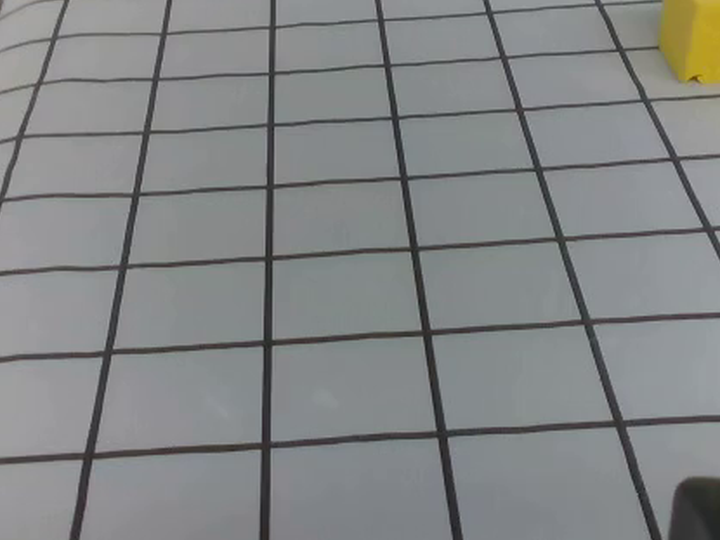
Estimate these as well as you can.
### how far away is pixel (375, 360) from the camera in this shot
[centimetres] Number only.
33.2

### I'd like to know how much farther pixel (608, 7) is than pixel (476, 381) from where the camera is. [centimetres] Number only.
18.9

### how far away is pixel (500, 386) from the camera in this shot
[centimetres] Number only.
32.1

